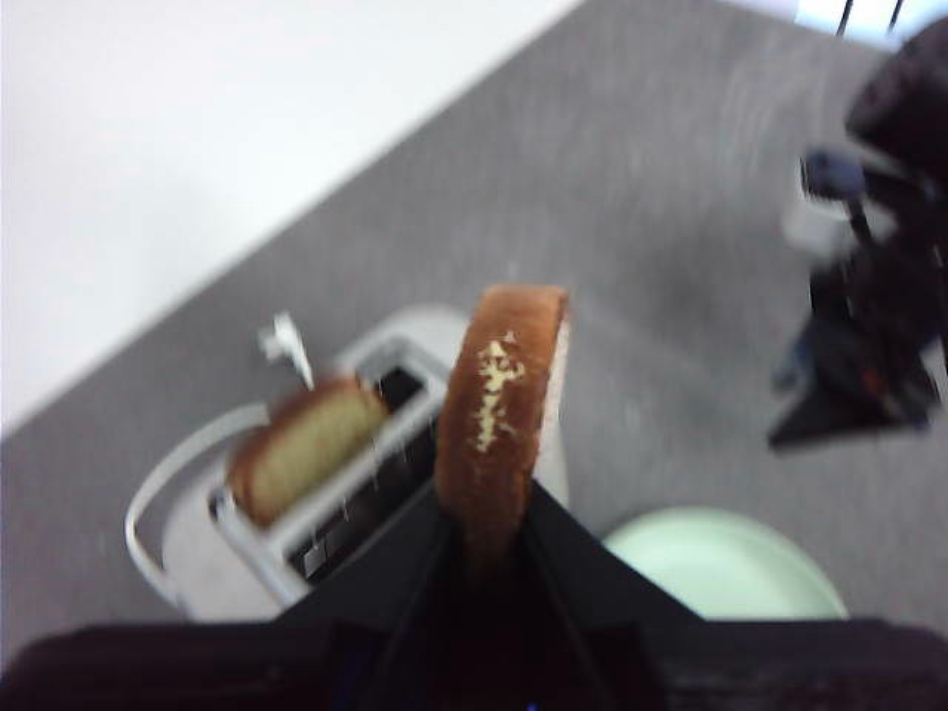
### In the photo, is the bread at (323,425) right or left of the mint-green plate at (729,566)?
Left

### If the robot picked up the bread and carried it over to the mint-green plate at (729,566), would it move up or down in the image?
Down

